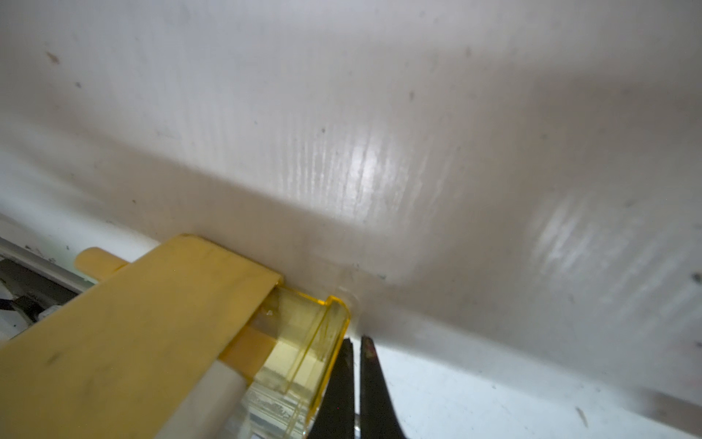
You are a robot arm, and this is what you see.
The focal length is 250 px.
Roughly how far is the spot at 108,139 from the spot at 154,214 in the actual scene? In inches, please. Answer: 1.1 inches
What's the depth to the spot at 480,310? In inches, please. Answer: 3.0 inches
Work out how far the spot at 187,145 is from the camera's viewpoint. In inches, please. Answer: 3.1 inches
Distance of the spot at 137,143 from the lens? In inches, please. Answer: 3.3 inches
how far is the spot at 137,143 from the spot at 210,296 in real life
In inches, please. Answer: 2.2 inches
